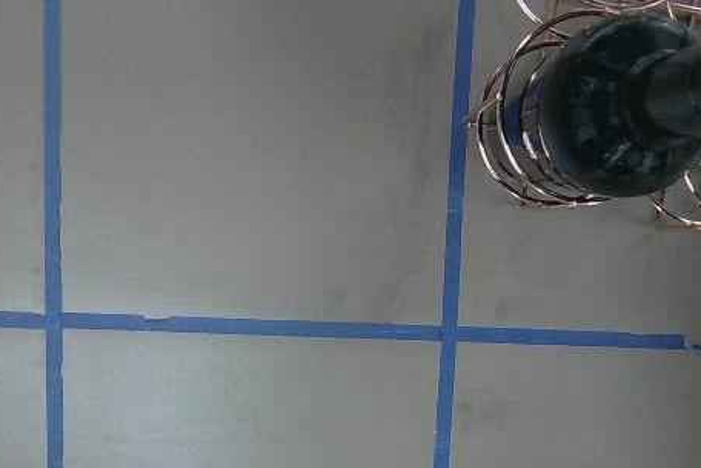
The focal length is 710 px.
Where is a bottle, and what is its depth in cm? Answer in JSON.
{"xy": [634, 100], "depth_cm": 25.1}
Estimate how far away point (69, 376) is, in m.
0.439
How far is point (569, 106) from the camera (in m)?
0.275
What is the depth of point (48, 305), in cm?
43.3
